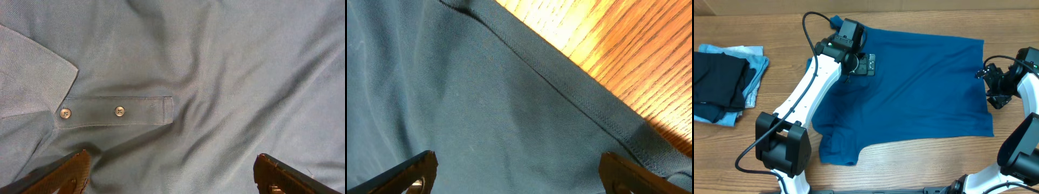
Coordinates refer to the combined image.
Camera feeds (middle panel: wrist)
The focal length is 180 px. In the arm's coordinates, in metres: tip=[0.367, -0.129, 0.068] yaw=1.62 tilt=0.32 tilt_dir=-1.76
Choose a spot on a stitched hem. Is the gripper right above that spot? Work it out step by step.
Stitched hem: pixel (584, 105)
Where the gripper would land: (543, 108)
Offset right in the picture ≈ 0.034 m
Offset up in the picture ≈ 0.007 m
Picture right, in the arm's axes = (cos(yaw), sin(yaw)) = (cos(1.62), sin(1.62)) = (-0.049, 0.999)
Picture up, in the arm's axes = (-sin(yaw), cos(yaw)) = (-0.999, -0.049)
Move = offset right × picture right + offset up × picture up = 0.034 × (-0.049, 0.999) + 0.007 × (-0.999, -0.049) = (-0.009, 0.034) m
New position = tip + move = (0.367, -0.129) + (-0.009, 0.034) = (0.358, -0.095) m
Distance to move = √((-0.009)² + 0.034²) = 0.035 m
Lined up (within 0.02 m)? 0.035 ≥ 0.02, so no
